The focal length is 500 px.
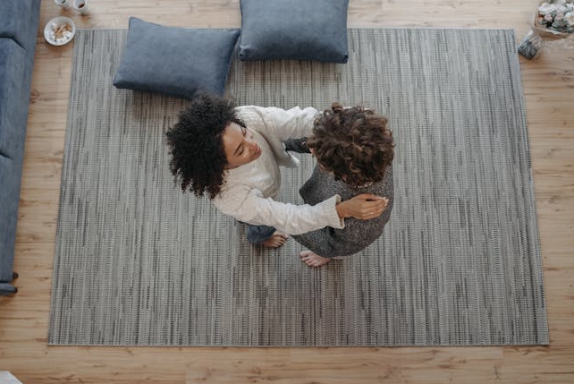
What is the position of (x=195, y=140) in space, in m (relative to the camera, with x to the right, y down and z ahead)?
(-0.28, -0.15, 1.53)

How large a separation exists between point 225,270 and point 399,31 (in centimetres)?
156

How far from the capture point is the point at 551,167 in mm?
2505

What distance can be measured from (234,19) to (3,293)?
1.79 metres

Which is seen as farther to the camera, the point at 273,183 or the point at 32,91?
the point at 32,91

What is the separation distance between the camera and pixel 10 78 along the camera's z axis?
2.36 meters

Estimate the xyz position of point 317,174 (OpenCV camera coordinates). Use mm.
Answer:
(111, -64, 1797)

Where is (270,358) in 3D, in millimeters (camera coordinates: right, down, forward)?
(-76, 773, 2331)

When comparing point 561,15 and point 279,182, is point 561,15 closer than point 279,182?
No

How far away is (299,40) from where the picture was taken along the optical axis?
2498mm

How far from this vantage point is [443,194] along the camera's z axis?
247 cm

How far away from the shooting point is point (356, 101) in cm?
262

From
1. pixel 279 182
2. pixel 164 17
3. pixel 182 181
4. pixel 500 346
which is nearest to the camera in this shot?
pixel 182 181

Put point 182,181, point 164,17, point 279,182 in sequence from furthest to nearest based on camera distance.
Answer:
point 164,17, point 279,182, point 182,181

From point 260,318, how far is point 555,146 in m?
1.72

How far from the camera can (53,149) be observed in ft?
8.54

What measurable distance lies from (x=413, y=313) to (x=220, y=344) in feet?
3.01

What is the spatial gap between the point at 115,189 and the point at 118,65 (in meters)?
0.68

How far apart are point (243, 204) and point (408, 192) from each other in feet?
3.67

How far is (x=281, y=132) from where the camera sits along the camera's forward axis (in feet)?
5.79

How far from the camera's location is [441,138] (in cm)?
254

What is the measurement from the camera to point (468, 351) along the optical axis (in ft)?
7.59

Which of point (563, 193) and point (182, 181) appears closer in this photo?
point (182, 181)
